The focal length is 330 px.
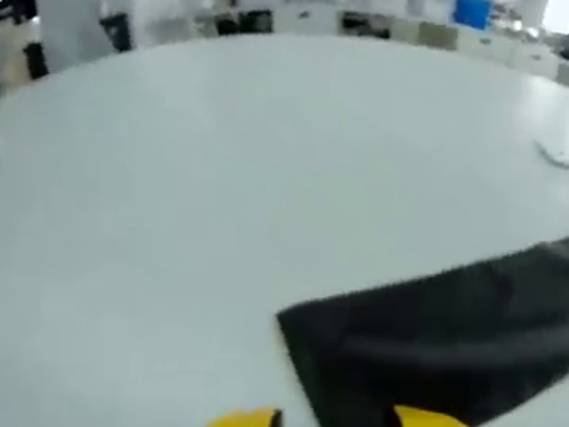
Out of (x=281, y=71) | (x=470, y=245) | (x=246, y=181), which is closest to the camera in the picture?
(x=470, y=245)

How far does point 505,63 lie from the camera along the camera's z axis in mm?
1732

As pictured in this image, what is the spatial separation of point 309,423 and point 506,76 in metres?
0.82

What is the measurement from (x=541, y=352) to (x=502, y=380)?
0.110ft

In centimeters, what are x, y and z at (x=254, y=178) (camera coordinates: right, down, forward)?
(-2.4, -2.8, 26.8)

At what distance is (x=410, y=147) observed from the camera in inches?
11.98

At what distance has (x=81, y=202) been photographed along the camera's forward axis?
0.27 meters

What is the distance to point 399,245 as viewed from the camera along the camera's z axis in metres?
0.20

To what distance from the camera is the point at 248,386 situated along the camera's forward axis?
13.8 centimetres

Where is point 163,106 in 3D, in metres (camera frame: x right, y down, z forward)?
(-0.170, -0.152, 0.430)

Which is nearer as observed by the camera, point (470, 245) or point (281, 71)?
point (470, 245)

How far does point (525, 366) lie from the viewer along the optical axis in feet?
0.41

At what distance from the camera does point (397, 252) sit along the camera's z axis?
0.20m

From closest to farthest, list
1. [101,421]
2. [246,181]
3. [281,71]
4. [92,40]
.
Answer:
1. [101,421]
2. [246,181]
3. [281,71]
4. [92,40]

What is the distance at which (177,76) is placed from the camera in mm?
554

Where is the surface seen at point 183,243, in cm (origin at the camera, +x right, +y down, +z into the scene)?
(-6.7, 1.8, 21.5)

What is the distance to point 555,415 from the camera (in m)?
0.10

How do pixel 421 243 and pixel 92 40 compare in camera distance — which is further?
pixel 92 40

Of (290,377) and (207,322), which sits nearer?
(290,377)

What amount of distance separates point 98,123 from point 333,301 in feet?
1.42

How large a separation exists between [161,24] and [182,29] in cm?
23.5

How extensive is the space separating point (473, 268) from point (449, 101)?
330mm

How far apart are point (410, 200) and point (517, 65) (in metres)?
2.31
